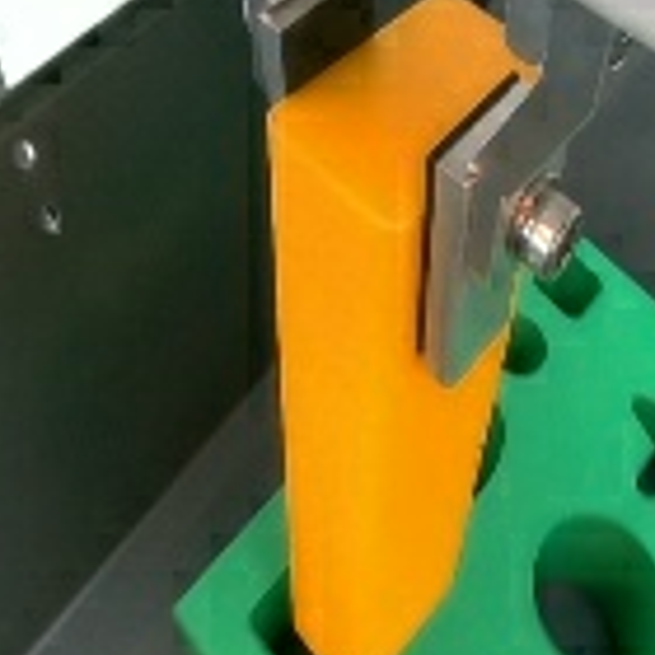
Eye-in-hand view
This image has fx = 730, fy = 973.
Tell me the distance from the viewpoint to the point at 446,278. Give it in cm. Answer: 12 centimetres
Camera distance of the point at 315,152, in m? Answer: 0.12 metres
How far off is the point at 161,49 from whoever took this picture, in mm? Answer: 273 millimetres
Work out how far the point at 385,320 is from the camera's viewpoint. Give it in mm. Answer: 125 millimetres
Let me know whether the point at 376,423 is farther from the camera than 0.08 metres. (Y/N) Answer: Y
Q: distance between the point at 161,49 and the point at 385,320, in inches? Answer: 7 inches
